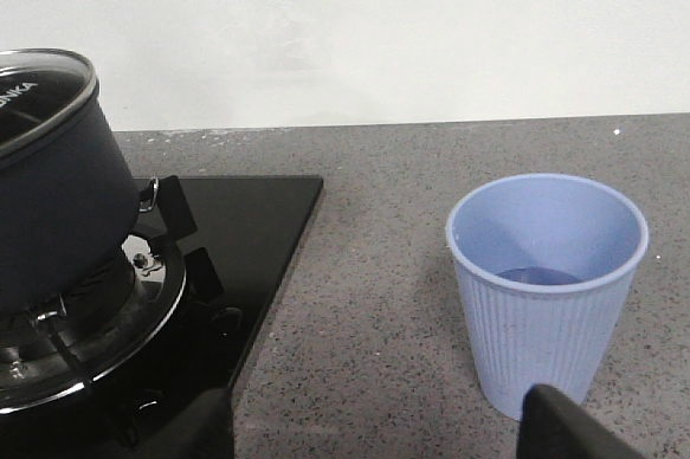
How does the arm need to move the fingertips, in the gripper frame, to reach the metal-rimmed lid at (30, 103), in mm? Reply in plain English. To get to the metal-rimmed lid at (30, 103): 174 millimetres to the left, 47 millimetres up and 206 millimetres forward.
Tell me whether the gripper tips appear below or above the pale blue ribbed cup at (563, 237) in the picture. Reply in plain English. The gripper tips appear below the pale blue ribbed cup at (563, 237) in the picture.
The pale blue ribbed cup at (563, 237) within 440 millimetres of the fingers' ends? Yes.
